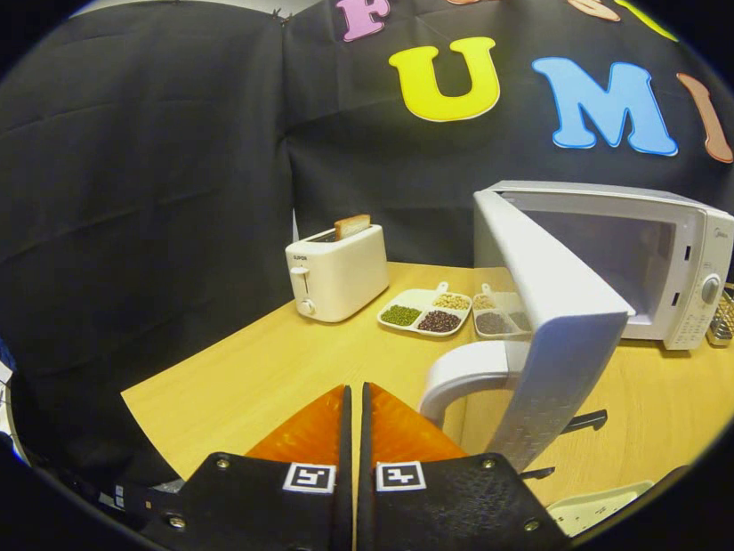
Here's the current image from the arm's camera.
Question: Is it the case that pixel 302,155 is closer to the camera than the toaster near 335,271?
Answer: no

Question: Is it the case that the desk near 282,376 is closer to the camera than the divided dish near 426,310?
Answer: yes

Question: Is it the case that pixel 235,274 is closer to the camera than pixel 116,208?
Answer: no

Question: Is it the case that pixel 296,143 is closer to the camera than pixel 448,269?
Answer: no

Question: From the viewpoint of this shot, is pixel 190,249 under 100 cm away?
Answer: yes

Question: What is the depth value of pixel 467,255? [cm]
Answer: 75.4

